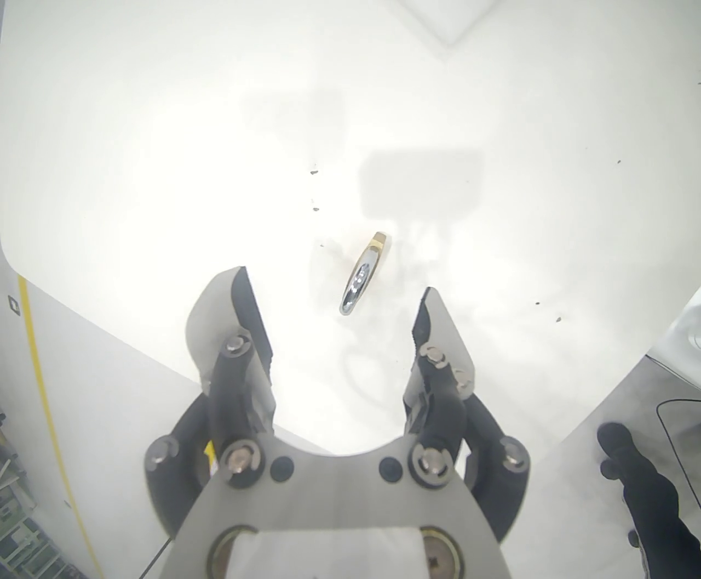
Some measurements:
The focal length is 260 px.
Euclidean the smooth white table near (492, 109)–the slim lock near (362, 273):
116mm
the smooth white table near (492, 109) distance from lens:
136mm
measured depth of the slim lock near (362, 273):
125mm
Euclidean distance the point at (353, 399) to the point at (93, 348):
1856mm
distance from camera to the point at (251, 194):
183mm
